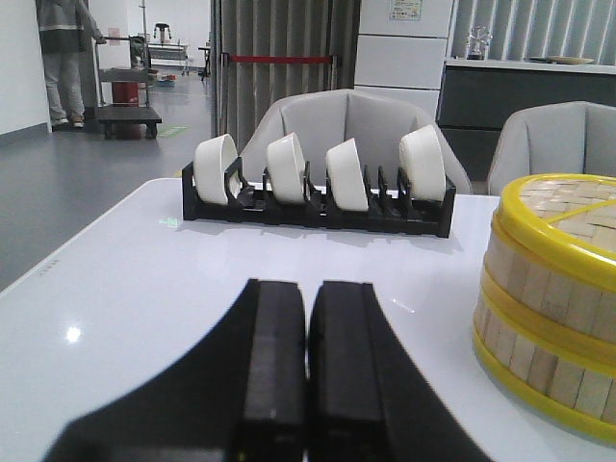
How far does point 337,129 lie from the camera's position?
1.06m

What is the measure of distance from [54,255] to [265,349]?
1.926 ft

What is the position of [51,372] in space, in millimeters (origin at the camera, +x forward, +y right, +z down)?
(387, -209, 133)

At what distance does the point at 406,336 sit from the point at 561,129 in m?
0.81

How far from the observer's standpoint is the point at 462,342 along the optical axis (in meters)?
0.45

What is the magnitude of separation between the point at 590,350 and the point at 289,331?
1.059ft

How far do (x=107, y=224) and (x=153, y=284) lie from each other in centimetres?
20.7

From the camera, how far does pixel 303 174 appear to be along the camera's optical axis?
0.77m

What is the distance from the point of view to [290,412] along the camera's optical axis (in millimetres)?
75

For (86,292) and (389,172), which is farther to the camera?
(389,172)

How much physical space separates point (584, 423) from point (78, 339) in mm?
421

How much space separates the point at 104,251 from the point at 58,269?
61 mm

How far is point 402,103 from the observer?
105.2 cm

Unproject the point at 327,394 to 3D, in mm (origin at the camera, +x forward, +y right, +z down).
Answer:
(78, 3, 30)

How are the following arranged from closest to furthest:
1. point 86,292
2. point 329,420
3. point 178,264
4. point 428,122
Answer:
point 329,420 < point 86,292 < point 178,264 < point 428,122

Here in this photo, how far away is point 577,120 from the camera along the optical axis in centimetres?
106.8

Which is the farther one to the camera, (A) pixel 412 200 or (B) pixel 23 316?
(A) pixel 412 200

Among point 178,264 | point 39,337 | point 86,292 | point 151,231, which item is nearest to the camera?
point 39,337

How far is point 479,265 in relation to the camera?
62.0cm

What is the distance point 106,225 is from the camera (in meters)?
0.68

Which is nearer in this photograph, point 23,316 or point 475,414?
point 475,414

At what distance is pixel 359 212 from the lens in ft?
2.34

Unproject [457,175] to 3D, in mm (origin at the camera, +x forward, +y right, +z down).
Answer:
(946, 298, -68)
